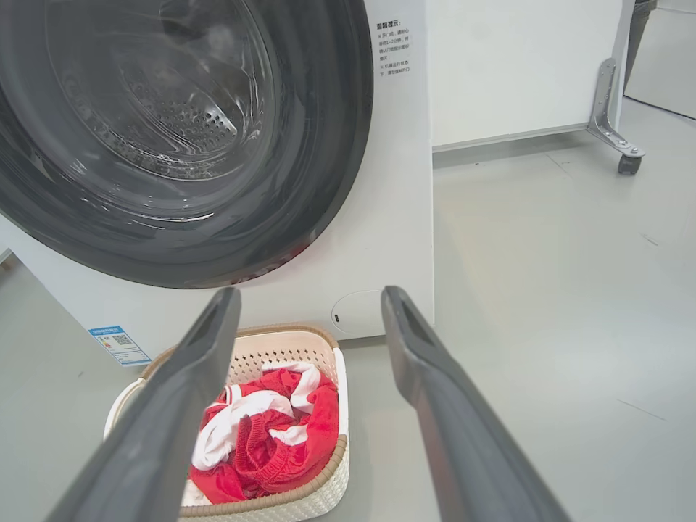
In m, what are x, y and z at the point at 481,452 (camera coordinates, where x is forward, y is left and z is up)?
(0.062, -0.024, -0.034)

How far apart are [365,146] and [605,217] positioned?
685 mm

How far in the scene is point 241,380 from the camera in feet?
1.784

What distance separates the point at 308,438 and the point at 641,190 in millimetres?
939

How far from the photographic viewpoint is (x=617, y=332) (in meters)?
0.579

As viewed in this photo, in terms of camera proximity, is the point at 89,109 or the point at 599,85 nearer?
the point at 89,109

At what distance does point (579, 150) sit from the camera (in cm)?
107.1

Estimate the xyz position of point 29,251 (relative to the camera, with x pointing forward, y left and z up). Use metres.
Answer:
(0.481, 0.459, 0.015)

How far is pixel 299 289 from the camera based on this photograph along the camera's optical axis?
1.754 ft

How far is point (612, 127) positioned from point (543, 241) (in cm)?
50.0

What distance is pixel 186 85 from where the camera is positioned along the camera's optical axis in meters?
0.419

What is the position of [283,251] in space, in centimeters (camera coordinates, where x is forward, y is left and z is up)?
(45.6, 8.3, 1.1)

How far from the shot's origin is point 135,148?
45.2cm

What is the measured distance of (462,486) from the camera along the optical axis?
5.9cm

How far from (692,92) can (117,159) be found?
1688 mm

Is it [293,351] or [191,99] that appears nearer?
[191,99]

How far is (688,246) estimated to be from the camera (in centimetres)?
70.2

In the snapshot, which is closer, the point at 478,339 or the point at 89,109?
the point at 89,109

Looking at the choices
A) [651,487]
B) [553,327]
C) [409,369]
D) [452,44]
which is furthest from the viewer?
[452,44]

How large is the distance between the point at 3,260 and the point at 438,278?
55.41 inches

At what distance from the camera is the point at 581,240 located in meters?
0.770

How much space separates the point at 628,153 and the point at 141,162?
1057 millimetres

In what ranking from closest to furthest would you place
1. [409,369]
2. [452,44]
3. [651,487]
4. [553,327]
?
[409,369] < [651,487] < [553,327] < [452,44]
